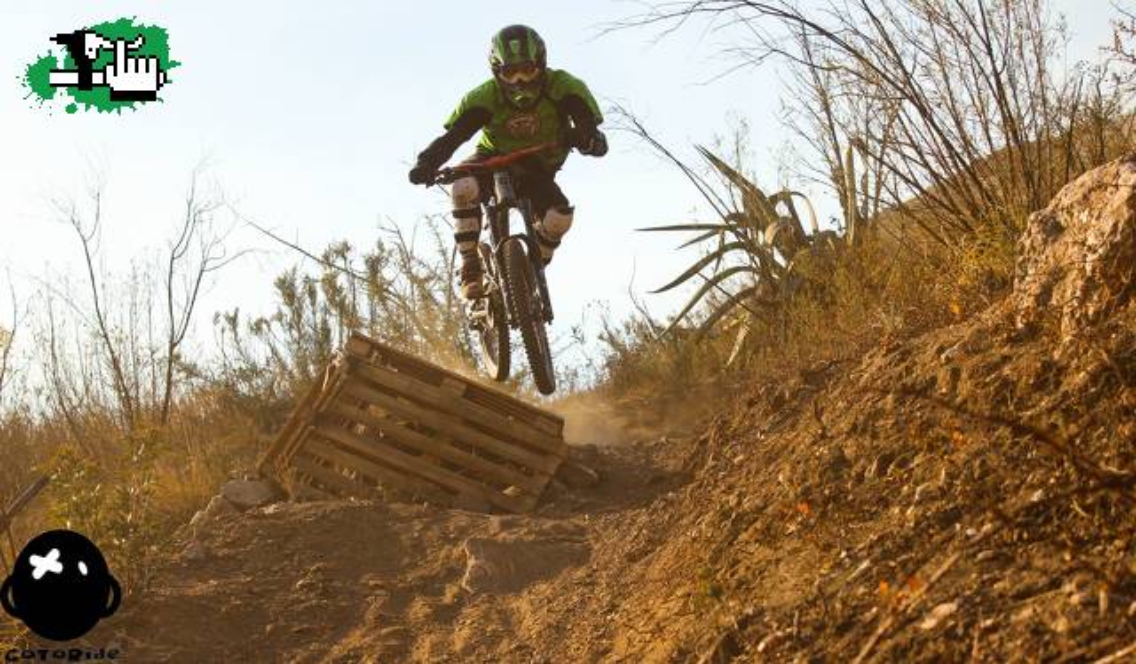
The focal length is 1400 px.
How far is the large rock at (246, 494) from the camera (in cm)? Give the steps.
Endpoints: (221, 497), (279, 490)
Actual size ~ 36.2 cm
Size in the image = sqrt((279 - 221)**2 + (497 - 490)**2) = 58 px
Depth = focal length * actual size / size in the image = 1400 * 36.2 / 58 = 873.8 cm
